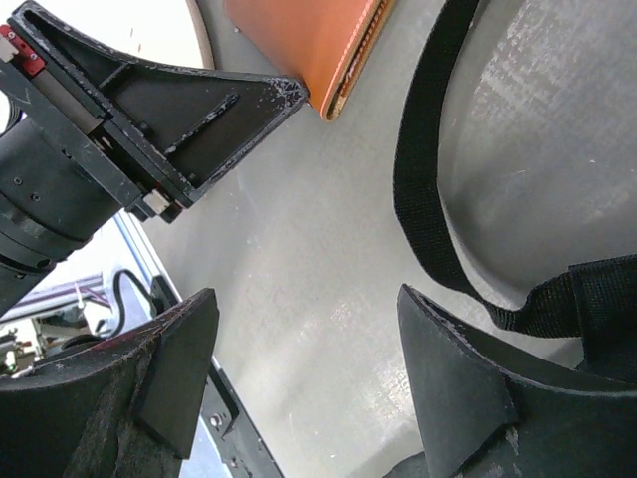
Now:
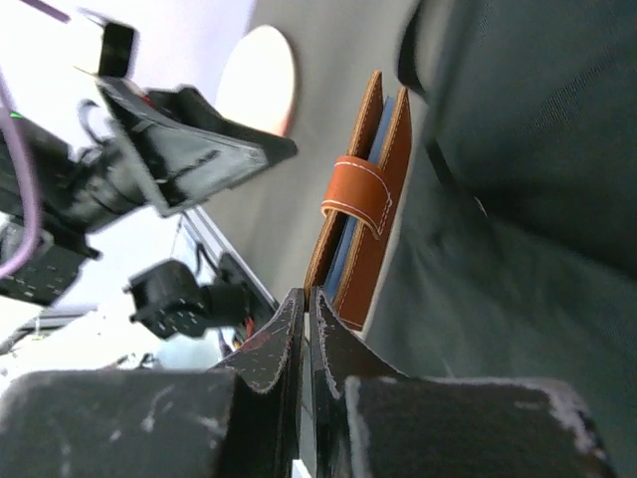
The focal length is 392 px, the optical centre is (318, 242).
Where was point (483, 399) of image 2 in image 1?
on the gripper
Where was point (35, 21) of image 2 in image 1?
out of view
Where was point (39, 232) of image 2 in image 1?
out of view
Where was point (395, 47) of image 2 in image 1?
[384, 132]
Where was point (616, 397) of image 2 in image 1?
out of view
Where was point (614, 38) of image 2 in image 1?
out of view
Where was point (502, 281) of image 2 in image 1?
out of view
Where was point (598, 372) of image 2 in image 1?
out of view
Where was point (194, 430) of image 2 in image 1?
on the gripper
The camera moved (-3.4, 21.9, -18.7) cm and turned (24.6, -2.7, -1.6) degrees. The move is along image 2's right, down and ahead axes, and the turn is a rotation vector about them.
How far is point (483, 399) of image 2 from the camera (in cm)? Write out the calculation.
Same point in image 1: it moves with the camera, so can't triangulate
Depth by eye ≈ 3.3 cm
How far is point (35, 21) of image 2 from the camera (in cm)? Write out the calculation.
Same point in image 1: out of view, so can't triangulate
Depth by eye ≈ 52.5 cm
